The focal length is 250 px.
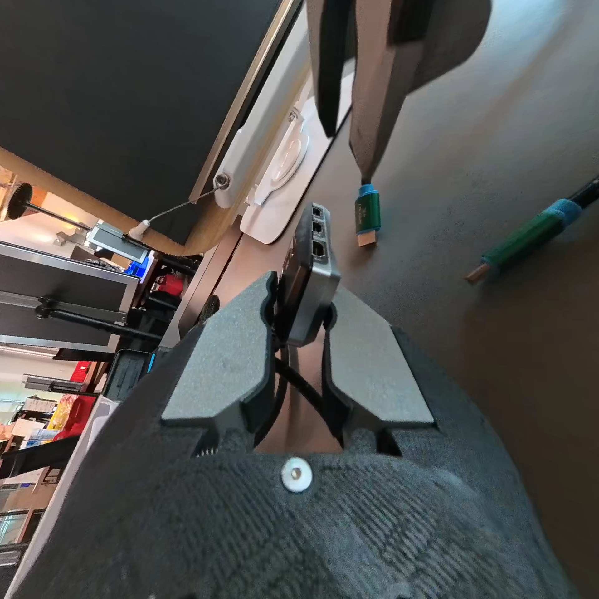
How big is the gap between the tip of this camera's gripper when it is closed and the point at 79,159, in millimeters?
211

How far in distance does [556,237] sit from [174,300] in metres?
2.38

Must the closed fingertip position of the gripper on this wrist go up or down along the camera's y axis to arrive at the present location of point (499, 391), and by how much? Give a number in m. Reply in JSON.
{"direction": "down", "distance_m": 0.052}

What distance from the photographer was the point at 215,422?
6.3cm

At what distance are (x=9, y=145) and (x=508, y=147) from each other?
357 millimetres

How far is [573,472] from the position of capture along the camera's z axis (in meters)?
0.08

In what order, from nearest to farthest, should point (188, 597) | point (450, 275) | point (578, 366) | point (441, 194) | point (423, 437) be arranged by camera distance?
point (188, 597), point (423, 437), point (578, 366), point (450, 275), point (441, 194)

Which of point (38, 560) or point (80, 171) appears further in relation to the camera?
point (80, 171)

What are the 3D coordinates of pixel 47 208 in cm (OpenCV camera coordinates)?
(-426.3, -153.7, 424.7)

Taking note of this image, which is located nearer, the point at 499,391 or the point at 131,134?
the point at 499,391

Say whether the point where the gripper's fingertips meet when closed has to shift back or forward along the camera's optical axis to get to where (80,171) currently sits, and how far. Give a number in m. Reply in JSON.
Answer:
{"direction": "forward", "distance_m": 0.053}

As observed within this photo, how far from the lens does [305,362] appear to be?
0.629 ft

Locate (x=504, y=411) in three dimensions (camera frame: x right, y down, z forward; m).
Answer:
(0.079, 0.043, 0.097)

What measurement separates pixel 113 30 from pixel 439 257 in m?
0.30

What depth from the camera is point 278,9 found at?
19.3 cm

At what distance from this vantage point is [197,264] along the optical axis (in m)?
2.59

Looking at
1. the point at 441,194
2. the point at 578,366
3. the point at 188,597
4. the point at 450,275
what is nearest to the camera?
the point at 188,597

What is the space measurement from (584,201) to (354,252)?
11.8 centimetres

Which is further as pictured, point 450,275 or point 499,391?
point 450,275

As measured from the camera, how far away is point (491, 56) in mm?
161

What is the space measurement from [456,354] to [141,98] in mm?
284

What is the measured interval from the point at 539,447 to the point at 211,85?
28.9 cm

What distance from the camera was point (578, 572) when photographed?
7.3 centimetres

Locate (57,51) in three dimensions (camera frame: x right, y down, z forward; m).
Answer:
(-0.192, -0.196, 0.199)

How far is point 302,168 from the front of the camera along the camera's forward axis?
1.029 feet

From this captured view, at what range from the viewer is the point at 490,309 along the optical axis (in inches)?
4.43

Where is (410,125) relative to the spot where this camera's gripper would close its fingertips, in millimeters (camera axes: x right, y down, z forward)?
(87, -121, 44)
